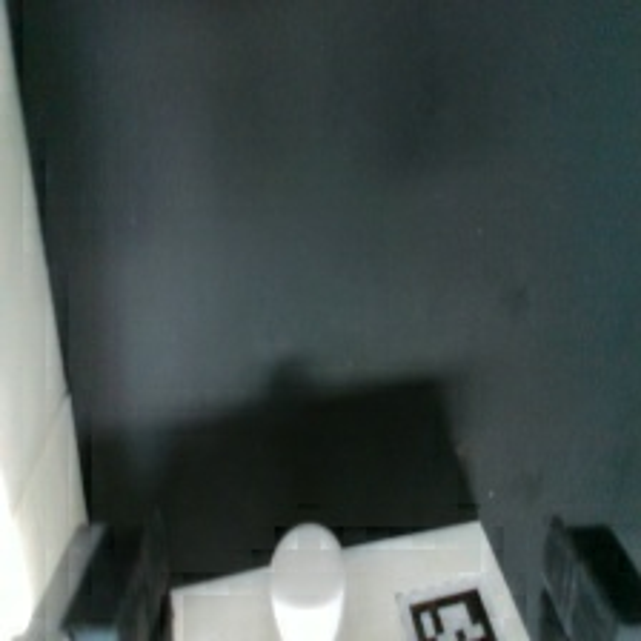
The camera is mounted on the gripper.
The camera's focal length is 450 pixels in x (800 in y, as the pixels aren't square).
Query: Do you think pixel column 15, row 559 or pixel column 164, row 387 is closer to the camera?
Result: Pixel column 15, row 559.
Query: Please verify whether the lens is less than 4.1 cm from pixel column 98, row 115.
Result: No.
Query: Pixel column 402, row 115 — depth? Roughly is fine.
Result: 11 cm.
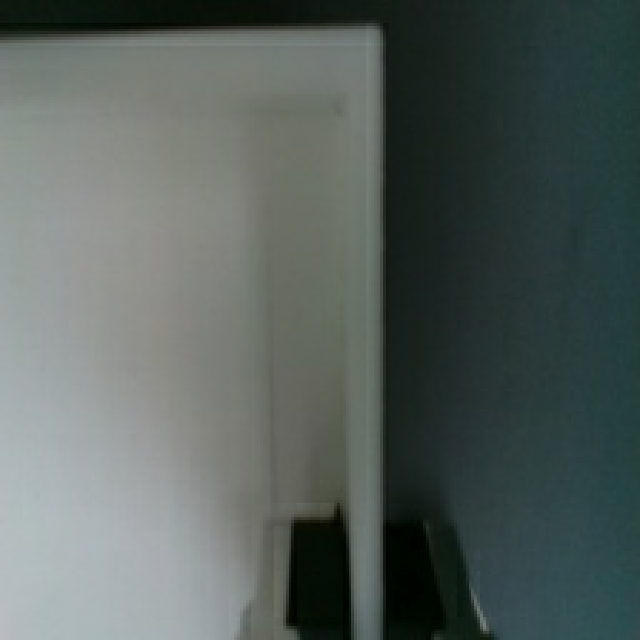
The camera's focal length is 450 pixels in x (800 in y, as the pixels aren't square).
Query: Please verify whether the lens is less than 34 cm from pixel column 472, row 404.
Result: Yes.
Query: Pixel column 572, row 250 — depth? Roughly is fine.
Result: 18 cm.
